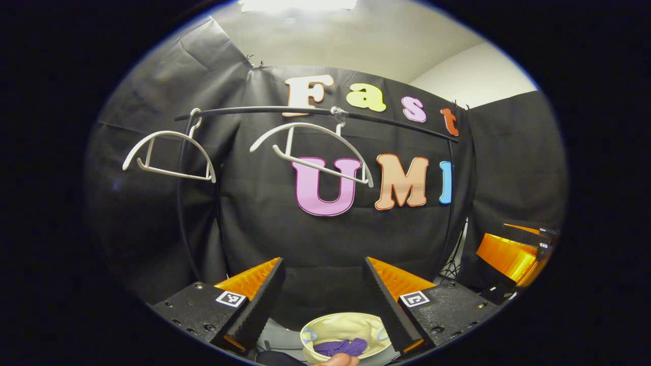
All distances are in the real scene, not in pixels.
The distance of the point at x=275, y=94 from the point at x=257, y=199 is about 61.6 cm.
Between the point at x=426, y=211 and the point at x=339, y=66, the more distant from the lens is the point at x=339, y=66.
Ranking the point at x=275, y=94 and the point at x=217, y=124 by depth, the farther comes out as the point at x=275, y=94.
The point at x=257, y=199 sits 65.2 cm from the camera.
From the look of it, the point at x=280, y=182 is 67.6 cm from the camera.
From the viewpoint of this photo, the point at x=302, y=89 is 69.7 cm away.
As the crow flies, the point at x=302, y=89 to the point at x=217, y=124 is 46.5 cm.
